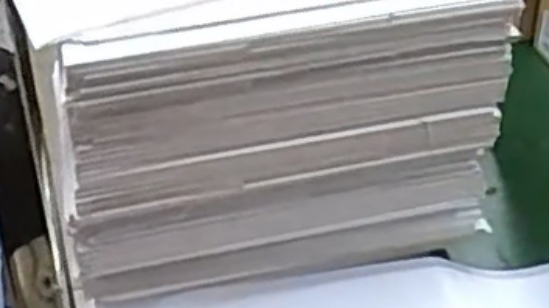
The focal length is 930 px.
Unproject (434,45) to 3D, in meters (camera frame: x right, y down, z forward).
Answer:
(0.107, -0.072, 0.612)

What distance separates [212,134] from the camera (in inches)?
24.09

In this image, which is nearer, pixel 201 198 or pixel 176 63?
pixel 176 63

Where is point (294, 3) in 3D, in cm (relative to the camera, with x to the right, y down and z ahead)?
(1.3, -9.9, 60.6)

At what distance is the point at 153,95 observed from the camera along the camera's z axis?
588mm

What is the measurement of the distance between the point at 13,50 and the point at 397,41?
26.5 cm

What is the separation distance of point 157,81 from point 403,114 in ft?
0.56

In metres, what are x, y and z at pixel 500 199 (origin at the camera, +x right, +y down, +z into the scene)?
(0.209, 0.043, 0.856)

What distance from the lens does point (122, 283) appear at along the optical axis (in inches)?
26.86

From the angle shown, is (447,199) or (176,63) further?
(447,199)

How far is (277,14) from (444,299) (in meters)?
0.27

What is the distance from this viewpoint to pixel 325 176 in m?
0.66

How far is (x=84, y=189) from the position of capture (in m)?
0.62

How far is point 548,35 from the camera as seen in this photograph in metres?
1.00

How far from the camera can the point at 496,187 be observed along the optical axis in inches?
33.58

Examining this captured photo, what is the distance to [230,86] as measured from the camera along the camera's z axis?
1.946 ft

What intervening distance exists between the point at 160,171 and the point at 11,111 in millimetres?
134

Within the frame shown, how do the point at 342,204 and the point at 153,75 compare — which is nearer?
the point at 153,75

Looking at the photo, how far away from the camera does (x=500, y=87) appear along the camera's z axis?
65.7cm

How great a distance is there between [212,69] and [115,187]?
105mm

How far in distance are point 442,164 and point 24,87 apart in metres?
0.30
